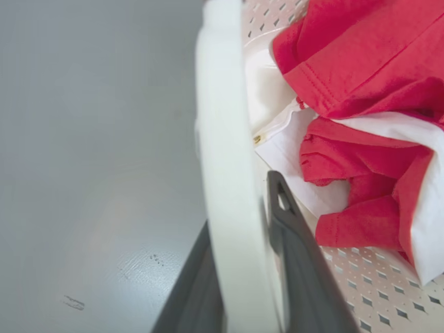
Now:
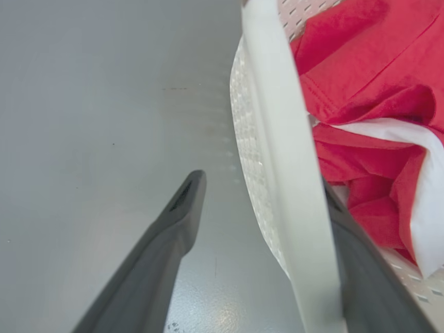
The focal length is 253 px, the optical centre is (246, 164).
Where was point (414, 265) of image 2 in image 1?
[413, 269]
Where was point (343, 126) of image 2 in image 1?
[344, 121]
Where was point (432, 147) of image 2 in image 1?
[440, 148]
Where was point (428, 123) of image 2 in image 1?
[439, 120]
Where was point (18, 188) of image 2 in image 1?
[7, 182]
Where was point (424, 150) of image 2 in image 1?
[431, 151]
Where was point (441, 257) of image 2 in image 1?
[442, 263]
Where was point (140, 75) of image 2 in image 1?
[128, 61]
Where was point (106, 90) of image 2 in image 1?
[92, 78]
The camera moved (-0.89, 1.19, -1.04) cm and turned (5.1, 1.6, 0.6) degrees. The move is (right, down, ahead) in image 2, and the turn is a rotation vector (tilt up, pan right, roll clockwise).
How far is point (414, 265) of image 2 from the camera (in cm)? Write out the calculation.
In image 1: (413, 269)
Lens distortion: small
With the camera's turn undone = (413, 269) rotated by (-5.1, -1.6, -0.6) degrees = (411, 292)
Shift in y = 292 - 265 = 27 px
Pixels from centre = 292 - 164 = 128 px
Depth = (focal length × move down - pixels from centre × move ahead) / shift = (253 × 1.19 - 128 × (-1.04)) / 27 = (301.07 - (-133.12)) / 27 = 434.19 / 27 = 16.1 cm
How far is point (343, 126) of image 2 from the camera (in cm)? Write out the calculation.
In image 1: (344, 121)
Lens distortion: small
With the camera's turn undone = (344, 121) rotated by (-5.1, -1.6, -0.6) degrees = (335, 143)
Shift in y = 143 - 126 = 17 px
Pixels from centre = 143 - 164 = -21 px
Depth = (focal length × move down - pixels from centre × move ahead) / shift = (253 × 1.19 - (-21) × (-1.04)) / 17 = (301.07 - 21.84) / 17 = 279.23 / 17 = 16.4 cm
